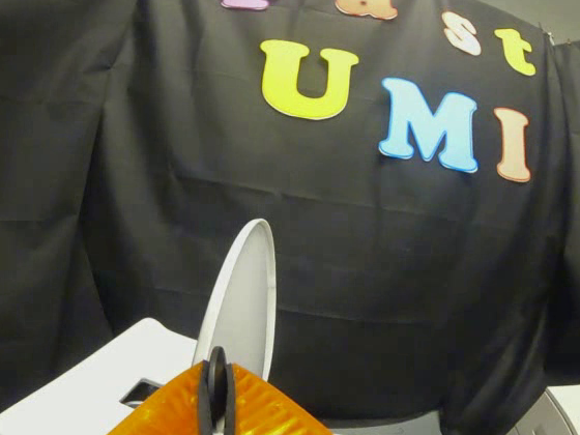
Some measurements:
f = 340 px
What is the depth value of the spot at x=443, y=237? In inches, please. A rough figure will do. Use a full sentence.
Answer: The camera sees the spot at x=443, y=237 at a depth of 40 inches.
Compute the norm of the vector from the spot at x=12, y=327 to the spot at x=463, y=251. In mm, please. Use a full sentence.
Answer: The distance from the spot at x=12, y=327 to the spot at x=463, y=251 is 1377 millimeters.
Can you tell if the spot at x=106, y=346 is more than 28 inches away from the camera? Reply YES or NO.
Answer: NO
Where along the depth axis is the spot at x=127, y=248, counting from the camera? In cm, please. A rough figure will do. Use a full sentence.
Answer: The spot at x=127, y=248 is at a depth of 94 centimeters.
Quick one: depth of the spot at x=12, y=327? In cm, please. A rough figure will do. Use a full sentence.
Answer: Looking through the camera, the spot at x=12, y=327 is about 62 centimeters away.
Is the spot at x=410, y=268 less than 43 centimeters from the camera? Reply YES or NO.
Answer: NO
